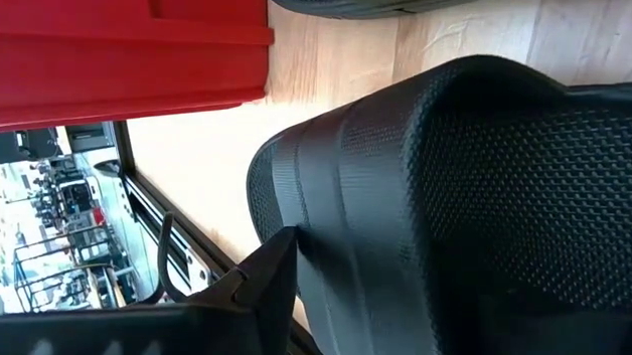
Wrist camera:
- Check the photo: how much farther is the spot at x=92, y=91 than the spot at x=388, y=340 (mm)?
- 59 millimetres.
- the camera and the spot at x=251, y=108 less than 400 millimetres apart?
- Yes.
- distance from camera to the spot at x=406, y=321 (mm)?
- 75 millimetres.
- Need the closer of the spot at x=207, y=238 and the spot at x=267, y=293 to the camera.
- The spot at x=267, y=293.
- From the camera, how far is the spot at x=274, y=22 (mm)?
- 179 millimetres.
